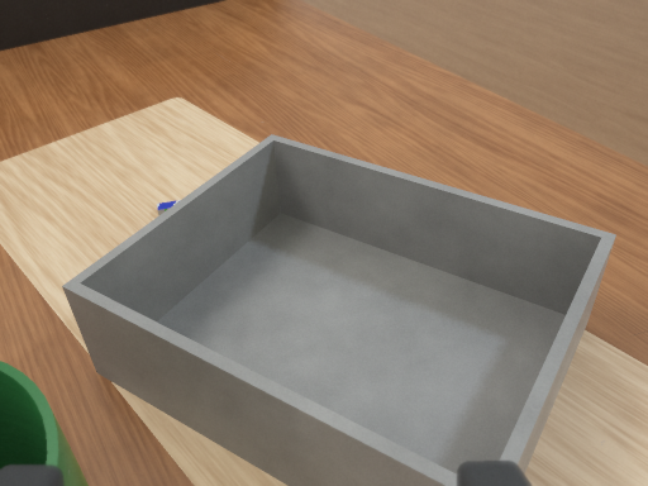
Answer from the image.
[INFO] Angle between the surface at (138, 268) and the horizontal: 90°
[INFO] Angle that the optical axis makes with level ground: 39°
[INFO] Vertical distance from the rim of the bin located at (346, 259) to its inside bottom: 54 mm
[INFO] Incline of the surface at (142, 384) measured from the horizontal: 90°
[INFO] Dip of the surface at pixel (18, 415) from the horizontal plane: 90°
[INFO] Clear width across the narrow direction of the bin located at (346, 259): 149 mm
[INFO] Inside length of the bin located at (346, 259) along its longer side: 192 mm
